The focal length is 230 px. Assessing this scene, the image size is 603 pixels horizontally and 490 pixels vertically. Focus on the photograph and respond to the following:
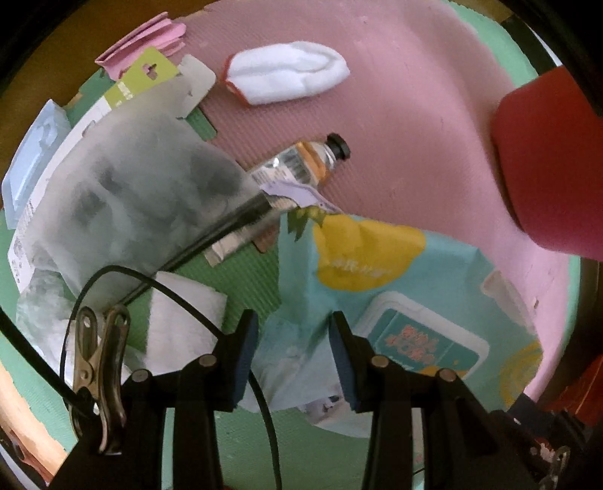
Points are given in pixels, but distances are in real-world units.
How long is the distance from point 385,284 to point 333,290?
0.03 meters

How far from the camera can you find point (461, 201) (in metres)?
0.16

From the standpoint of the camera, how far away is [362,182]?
5.88 inches

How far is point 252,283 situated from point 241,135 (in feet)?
0.33

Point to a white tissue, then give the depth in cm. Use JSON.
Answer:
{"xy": [180, 324], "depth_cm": 13.2}

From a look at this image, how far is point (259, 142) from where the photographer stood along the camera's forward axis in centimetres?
13.9

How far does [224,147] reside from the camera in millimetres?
136

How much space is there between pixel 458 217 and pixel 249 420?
9.73 inches

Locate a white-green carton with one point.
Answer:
(112, 97)

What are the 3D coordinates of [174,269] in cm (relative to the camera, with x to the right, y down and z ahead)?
(-7.7, 0.8, 13.8)

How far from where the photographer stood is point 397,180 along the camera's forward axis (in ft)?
0.50

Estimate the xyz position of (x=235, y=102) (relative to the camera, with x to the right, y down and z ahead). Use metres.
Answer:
(-0.040, -0.110, 0.134)

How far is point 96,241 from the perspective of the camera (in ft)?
0.34

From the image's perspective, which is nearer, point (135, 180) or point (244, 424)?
point (135, 180)

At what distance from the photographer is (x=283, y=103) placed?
13.8 centimetres

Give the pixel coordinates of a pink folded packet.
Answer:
(147, 41)

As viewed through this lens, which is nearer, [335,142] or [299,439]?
[335,142]

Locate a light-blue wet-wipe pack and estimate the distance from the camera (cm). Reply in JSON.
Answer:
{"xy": [396, 301], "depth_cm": 11.3}

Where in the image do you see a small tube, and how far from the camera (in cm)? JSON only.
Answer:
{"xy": [302, 165], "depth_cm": 13.2}

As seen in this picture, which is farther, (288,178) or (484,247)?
(484,247)

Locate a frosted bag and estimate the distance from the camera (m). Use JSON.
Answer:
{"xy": [125, 211], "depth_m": 0.106}

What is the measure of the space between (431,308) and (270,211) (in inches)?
4.38

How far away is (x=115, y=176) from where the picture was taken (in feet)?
0.30
